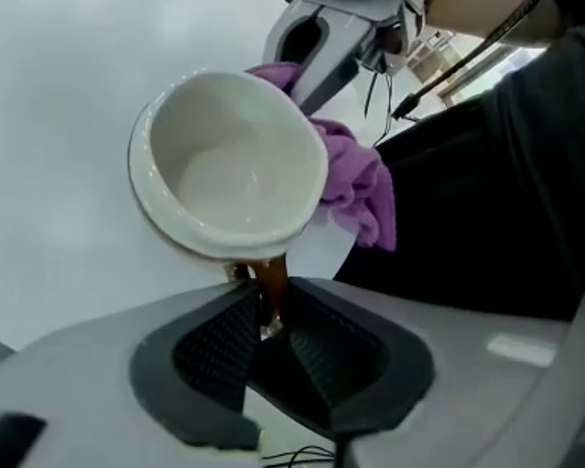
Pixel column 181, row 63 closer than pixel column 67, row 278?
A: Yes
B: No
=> B: No
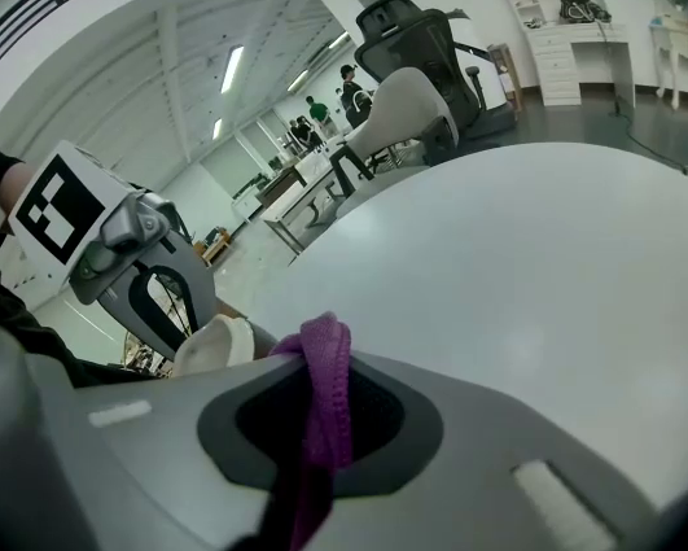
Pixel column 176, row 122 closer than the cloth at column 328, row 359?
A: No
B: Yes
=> A: No
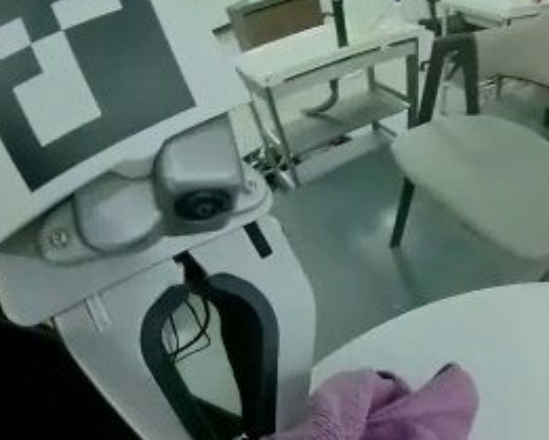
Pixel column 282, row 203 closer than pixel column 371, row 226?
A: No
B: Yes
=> A: No
